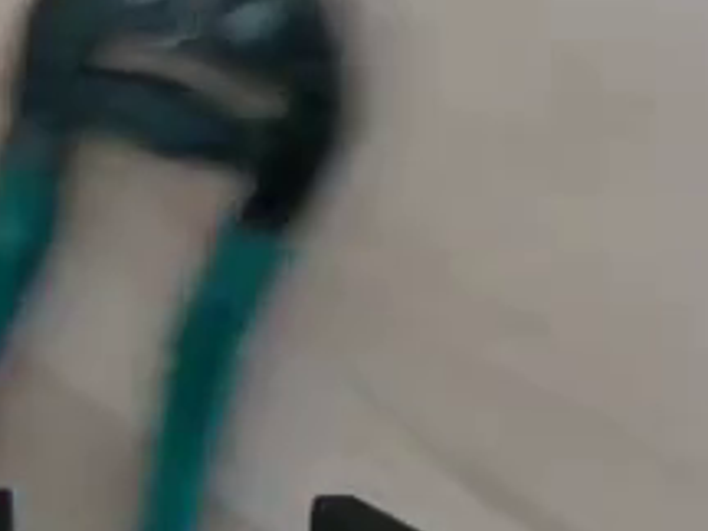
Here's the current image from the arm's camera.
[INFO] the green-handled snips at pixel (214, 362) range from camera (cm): 14
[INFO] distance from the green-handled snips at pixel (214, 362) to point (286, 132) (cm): 3
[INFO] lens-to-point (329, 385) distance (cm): 15
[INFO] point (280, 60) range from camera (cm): 14
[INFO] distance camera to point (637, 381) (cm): 15
